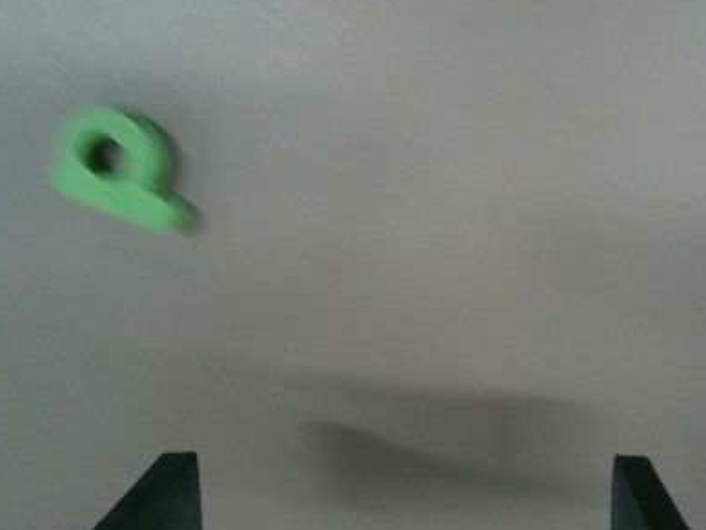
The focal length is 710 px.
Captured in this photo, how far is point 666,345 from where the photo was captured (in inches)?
6.55

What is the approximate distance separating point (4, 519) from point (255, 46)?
149 mm

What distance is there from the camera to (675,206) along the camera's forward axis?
6.29 inches

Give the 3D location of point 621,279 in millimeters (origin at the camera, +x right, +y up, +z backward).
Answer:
(65, -4, -166)

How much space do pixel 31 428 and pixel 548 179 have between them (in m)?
0.154

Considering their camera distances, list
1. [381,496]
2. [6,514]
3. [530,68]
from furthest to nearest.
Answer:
[6,514] > [381,496] > [530,68]

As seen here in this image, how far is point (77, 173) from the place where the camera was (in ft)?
0.597

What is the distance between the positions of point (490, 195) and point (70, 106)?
0.109m

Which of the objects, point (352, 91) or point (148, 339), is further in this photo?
point (148, 339)

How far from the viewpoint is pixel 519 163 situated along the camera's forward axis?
166 mm

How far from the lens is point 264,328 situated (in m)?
0.188

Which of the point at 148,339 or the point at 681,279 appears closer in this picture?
the point at 681,279

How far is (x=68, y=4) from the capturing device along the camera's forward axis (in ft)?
0.599

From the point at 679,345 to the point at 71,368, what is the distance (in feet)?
0.521

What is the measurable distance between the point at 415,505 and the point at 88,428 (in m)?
0.091

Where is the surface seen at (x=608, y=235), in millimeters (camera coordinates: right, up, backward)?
(62, 7, -164)

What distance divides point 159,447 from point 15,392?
0.139ft

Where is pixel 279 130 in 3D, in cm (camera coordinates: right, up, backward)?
(-1.8, 3.3, -17.7)

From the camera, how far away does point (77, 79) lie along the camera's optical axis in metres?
0.186

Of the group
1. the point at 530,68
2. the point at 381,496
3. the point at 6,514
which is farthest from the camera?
the point at 6,514

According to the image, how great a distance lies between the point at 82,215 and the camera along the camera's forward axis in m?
0.192

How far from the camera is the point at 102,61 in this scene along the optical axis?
183 millimetres

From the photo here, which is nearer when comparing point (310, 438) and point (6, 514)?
point (310, 438)
